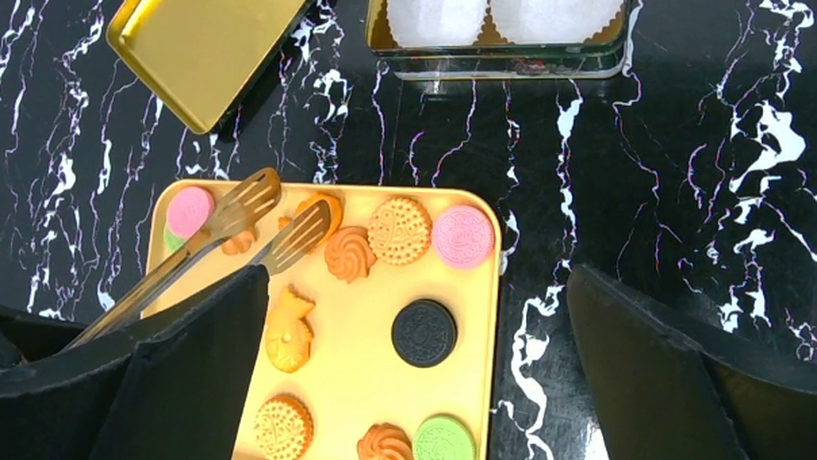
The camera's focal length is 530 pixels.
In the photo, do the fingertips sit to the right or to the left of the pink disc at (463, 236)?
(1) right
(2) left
(2)
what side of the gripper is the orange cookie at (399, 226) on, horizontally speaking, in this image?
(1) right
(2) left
(2)
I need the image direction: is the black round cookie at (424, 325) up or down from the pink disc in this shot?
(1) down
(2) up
(1)
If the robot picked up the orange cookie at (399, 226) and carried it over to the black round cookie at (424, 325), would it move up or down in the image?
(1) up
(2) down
(2)
